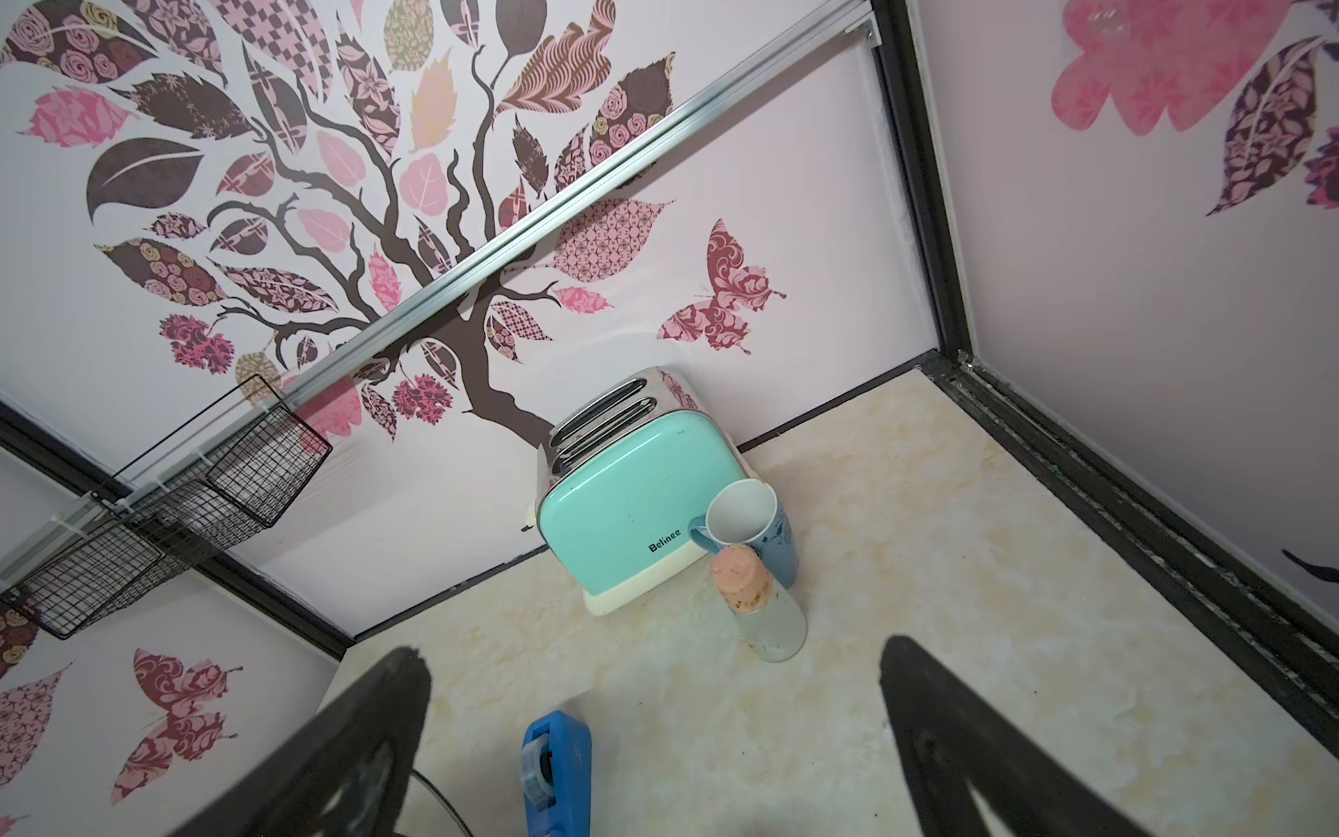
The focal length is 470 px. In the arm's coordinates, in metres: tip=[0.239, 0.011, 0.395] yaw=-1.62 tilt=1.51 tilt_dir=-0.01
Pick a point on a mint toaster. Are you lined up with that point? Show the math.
Mint toaster: pixel (639, 460)
Spot straight below the gripper: below the picture
Gap right in the picture ≈ -0.136 m
Gap up in the picture ≈ 0.376 m
Picture right, in the arm's axes = (cos(yaw), sin(yaw)) = (cos(-1.62), sin(-1.62)) = (-0.049, -0.999)
Picture up, in the arm's axes = (-sin(yaw), cos(yaw)) = (0.999, -0.049)
Move = gap right × picture right + gap up × picture up = -0.136 × (-0.049, -0.999) + 0.376 × (0.999, -0.049) = (0.382, 0.117) m
Target = tip + move = (0.239, 0.011) + (0.382, 0.117) = (0.621, 0.128) m
Distance to move = √(0.382² + 0.117²) = 0.400 m
Lined up (within 0.02 m)? 0.400 ≥ 0.02, so no
